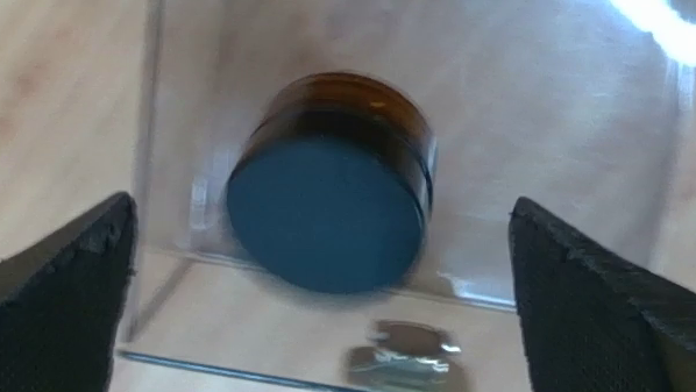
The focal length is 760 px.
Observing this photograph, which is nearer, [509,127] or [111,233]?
[111,233]

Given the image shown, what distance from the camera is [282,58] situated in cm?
24.7

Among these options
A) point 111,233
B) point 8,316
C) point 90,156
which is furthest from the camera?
point 90,156

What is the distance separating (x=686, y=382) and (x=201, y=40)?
20.1 cm

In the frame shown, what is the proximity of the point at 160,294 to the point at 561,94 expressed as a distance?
0.155 metres

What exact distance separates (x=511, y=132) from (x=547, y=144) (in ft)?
0.041

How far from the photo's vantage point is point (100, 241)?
0.124 meters

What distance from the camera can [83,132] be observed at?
259 mm

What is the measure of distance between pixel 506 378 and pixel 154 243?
0.433 feet

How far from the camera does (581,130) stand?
0.247 meters

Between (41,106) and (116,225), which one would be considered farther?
(41,106)

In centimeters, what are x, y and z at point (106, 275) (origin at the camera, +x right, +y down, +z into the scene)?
(-4.1, 1.3, 12.8)

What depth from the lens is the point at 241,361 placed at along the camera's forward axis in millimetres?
278

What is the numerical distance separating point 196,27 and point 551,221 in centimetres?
15.6

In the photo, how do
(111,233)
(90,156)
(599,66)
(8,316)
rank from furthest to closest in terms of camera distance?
(90,156)
(599,66)
(111,233)
(8,316)

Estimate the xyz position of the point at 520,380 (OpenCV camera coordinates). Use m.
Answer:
(0.060, 0.063, 0.272)

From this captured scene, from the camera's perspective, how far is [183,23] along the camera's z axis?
0.808ft

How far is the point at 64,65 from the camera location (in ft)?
0.831

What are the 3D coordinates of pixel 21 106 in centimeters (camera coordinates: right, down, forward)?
(-11.4, -3.1, 25.8)

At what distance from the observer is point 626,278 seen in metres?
0.105

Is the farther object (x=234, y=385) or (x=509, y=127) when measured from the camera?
(x=234, y=385)

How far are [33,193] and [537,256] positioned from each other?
19.8 centimetres

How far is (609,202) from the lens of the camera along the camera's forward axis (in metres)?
0.252
